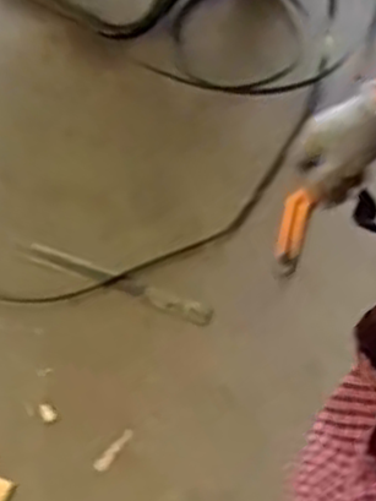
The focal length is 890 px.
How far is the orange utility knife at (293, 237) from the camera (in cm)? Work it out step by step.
Edge pixels: (306, 189), (280, 274)
Physical span across the line of sight ≈ 16.2 cm
Apparent span = √((306 - 280)² + (274 - 189)²) = 89 px
Depth = focal length × physical span / apparent span = 890 × 16.2 / 89 = 162.0 cm
